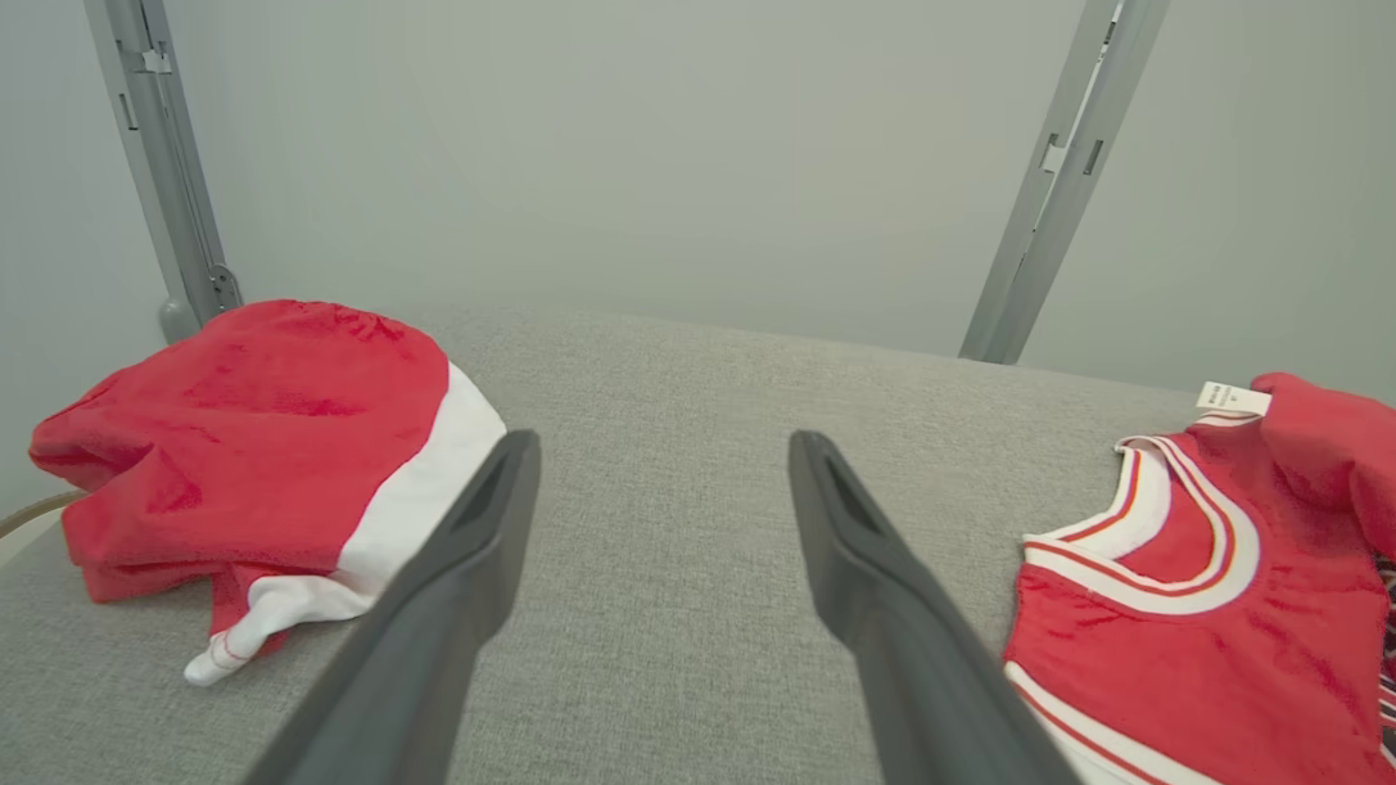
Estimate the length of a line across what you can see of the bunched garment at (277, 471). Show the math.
True size ≈ 18.2 cm
Edge pixels: (85, 579), (459, 370)
Apparent size = √((459 - 85)² + (579 - 370)²) = 428 px
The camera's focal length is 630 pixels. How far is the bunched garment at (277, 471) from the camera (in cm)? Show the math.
Depth = focal length · true size / apparent size = 630 · 18.2 / 428 = 26.8 cm
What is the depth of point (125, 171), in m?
0.614
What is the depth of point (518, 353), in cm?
40.4
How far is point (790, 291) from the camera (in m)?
0.746
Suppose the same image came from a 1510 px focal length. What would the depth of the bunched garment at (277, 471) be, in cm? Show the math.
Depth = focal length · true size / apparent size = 1510 · 18.2 / 428 = 64.2 cm
